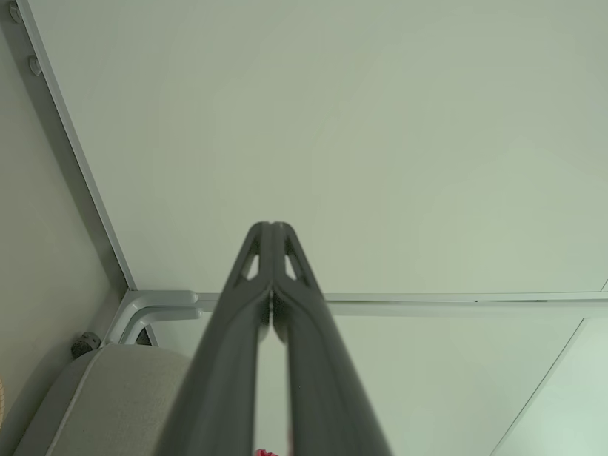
Q1. how far away is point x=463, y=288 from the camera in this shot
a) 9.9 inches
b) 5.0 inches
c) 19.5 inches
d) 38.3 inches
A1. d) 38.3 inches

Q2. So how far away from us is point x=88, y=402 in this picture?
a) 51.2 inches
b) 24.1 inches
c) 5.4 inches
d) 11.4 inches
A2. b) 24.1 inches

Q3. Tell me the distance between point x=54, y=205 and point x=583, y=333.
a) 28.4 inches
b) 102.8 inches
c) 14.9 inches
d) 54.0 inches
A3. d) 54.0 inches

Q4. Estimate the distance between the camera and point x=146, y=243.
a) 264.0 inches
b) 33.3 inches
c) 132.4 inches
d) 66.4 inches
A4. b) 33.3 inches

